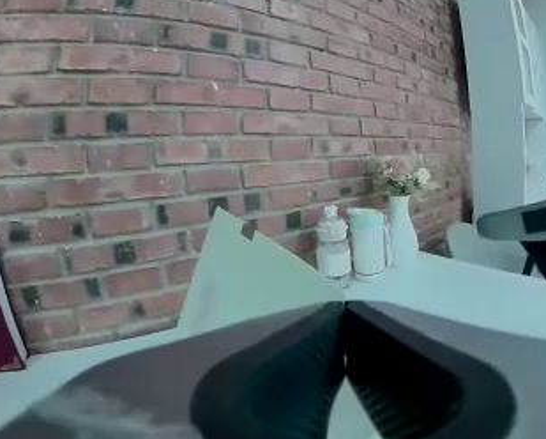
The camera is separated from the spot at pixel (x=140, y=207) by 0.499 m.
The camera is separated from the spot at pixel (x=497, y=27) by 0.671 m.
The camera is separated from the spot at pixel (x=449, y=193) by 1.000 m.
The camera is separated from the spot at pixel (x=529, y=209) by 0.154 m.
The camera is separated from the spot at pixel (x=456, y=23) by 0.888 m.
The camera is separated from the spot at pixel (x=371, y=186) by 0.761 m.
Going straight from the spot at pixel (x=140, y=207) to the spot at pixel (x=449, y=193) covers 1.136 m.
